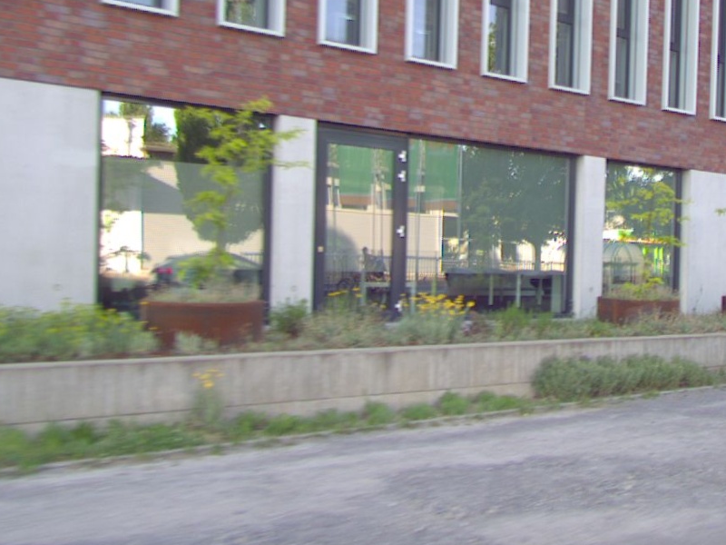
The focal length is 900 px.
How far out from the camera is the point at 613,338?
10560 mm

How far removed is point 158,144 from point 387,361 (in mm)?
8550

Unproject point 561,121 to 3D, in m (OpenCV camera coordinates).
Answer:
(3.16, -2.30, 14.01)

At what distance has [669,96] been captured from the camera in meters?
15.6

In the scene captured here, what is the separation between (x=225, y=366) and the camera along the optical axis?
8048 millimetres

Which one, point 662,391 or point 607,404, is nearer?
point 607,404

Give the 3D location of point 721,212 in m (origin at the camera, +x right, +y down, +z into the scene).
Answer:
(6.69, -1.08, 16.17)

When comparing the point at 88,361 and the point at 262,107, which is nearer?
the point at 88,361

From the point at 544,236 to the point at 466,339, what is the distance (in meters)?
4.92

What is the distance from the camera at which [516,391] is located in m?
9.77

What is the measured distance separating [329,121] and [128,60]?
270 centimetres

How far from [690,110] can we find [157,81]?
9.53 metres

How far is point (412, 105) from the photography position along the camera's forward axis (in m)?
12.5

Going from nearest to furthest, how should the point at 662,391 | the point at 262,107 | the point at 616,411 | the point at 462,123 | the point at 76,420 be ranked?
the point at 76,420
the point at 616,411
the point at 662,391
the point at 262,107
the point at 462,123

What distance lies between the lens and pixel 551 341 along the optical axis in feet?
32.9

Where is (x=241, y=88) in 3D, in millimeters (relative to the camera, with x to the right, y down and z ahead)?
(-1444, -2157, 11265)

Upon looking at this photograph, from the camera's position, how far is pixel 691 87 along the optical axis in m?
15.6

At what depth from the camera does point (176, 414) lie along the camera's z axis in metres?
7.83

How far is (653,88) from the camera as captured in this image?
15.1 m

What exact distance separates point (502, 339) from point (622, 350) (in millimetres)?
1867

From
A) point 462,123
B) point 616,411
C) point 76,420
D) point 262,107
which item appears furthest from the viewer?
point 462,123

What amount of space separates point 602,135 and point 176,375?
9.16 m

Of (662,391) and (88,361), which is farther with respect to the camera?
(662,391)
